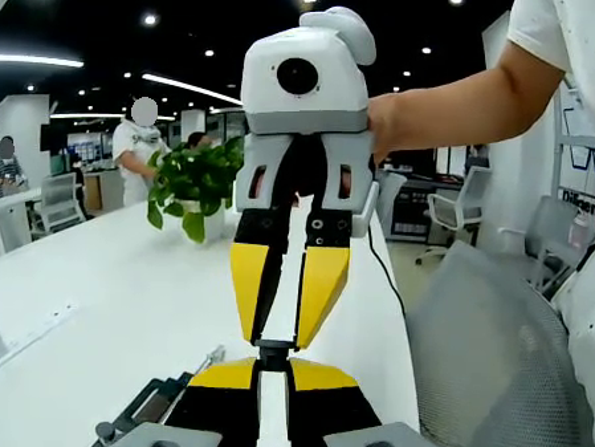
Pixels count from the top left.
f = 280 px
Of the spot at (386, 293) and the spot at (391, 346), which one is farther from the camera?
the spot at (386, 293)
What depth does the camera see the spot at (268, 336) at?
0.398 m
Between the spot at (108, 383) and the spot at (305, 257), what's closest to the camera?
the spot at (305, 257)
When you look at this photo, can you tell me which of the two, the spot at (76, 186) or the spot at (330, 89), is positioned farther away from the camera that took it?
the spot at (76, 186)
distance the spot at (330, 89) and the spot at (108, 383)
0.392 m
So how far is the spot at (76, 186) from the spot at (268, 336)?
3.124 m
